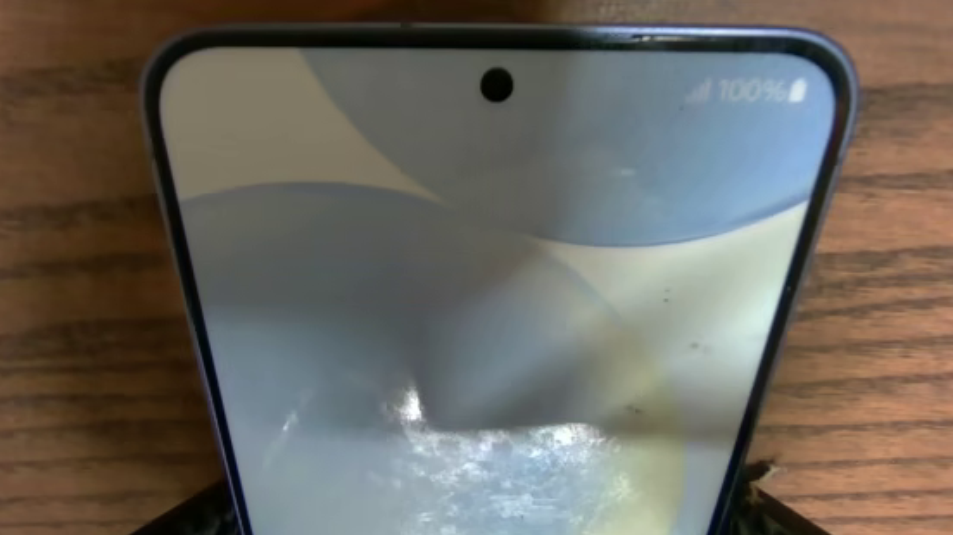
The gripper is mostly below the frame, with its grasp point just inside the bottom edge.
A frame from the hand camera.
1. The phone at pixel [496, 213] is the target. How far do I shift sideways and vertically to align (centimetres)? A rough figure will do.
right: 1 and up: 5
